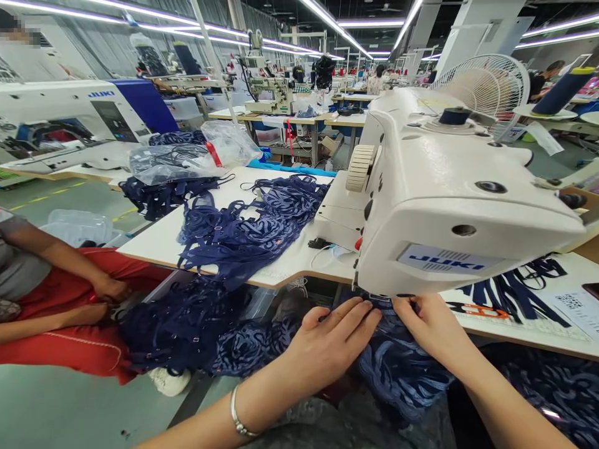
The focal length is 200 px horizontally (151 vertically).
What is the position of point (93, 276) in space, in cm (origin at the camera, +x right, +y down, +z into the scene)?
(-74.1, 24.8, 79.1)

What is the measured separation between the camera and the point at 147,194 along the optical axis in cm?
73.5

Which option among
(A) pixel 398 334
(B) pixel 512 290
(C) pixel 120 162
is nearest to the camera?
(A) pixel 398 334

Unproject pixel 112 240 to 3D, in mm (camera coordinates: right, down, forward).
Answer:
(-1105, 130, 1290)

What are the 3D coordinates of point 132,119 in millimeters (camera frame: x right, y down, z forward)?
(-671, -562, 860)

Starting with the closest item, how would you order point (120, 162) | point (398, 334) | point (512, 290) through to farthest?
1. point (398, 334)
2. point (512, 290)
3. point (120, 162)

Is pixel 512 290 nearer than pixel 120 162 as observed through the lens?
Yes

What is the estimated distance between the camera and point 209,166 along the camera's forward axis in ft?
2.55

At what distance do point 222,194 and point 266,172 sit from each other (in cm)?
21.3

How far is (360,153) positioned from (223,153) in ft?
2.65

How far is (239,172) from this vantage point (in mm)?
814

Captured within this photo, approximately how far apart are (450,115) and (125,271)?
114.5cm

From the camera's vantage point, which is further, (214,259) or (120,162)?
(120,162)

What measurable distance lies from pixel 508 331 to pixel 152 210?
104.2 centimetres

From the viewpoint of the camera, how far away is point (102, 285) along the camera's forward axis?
792mm

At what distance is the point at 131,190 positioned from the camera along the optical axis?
0.78 meters

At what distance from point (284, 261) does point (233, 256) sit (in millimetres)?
115

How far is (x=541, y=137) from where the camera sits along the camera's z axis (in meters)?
0.45

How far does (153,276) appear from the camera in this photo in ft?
2.94

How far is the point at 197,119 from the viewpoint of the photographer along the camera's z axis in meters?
4.00

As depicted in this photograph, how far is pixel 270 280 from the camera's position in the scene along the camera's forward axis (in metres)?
0.44

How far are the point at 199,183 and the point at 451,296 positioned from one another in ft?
2.68
